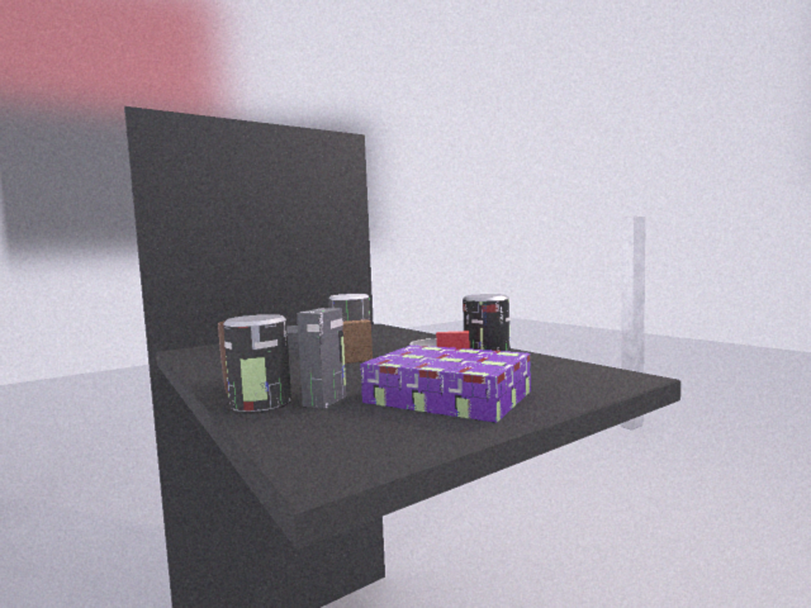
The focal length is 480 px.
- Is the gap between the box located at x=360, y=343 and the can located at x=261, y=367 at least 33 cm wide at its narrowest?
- No
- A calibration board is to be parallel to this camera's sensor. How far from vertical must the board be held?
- 6°
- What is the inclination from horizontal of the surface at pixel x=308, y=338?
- 90°
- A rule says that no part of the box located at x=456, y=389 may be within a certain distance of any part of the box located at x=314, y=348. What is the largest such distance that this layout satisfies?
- 3 cm
